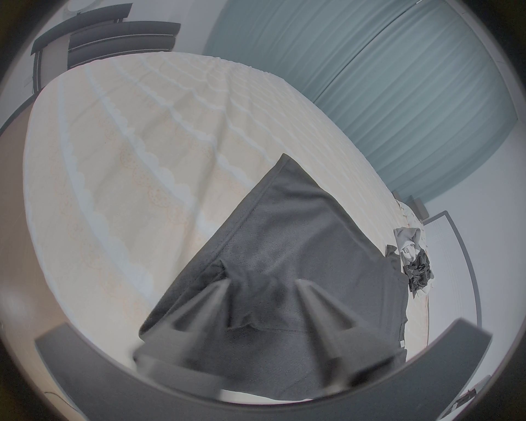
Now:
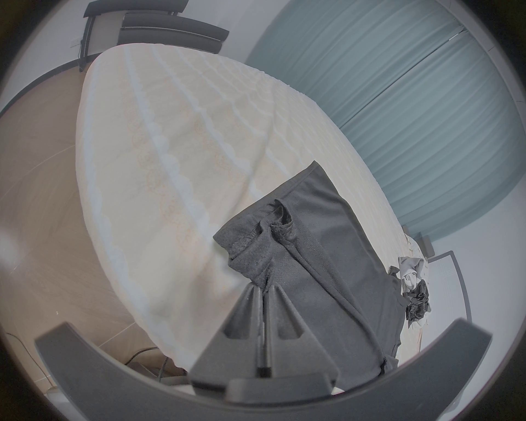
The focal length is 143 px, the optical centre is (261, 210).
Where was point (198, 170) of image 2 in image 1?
[129, 221]
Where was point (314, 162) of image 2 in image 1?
[283, 155]
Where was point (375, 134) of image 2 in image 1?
[351, 102]
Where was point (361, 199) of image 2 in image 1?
[346, 180]
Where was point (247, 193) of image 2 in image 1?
[194, 232]
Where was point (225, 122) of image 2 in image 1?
[161, 137]
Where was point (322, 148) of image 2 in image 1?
[294, 132]
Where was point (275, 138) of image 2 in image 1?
[231, 137]
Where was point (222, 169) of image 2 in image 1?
[158, 209]
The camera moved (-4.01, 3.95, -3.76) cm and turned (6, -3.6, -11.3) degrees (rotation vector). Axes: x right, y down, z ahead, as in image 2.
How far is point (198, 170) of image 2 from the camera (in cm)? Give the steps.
In image 1: (129, 221)
Lens distortion: too large to triangulate
Depth: about 13.6 cm
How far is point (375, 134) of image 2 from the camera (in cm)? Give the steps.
In image 1: (351, 102)
Lens distortion: too large to triangulate
Depth: about 108.1 cm
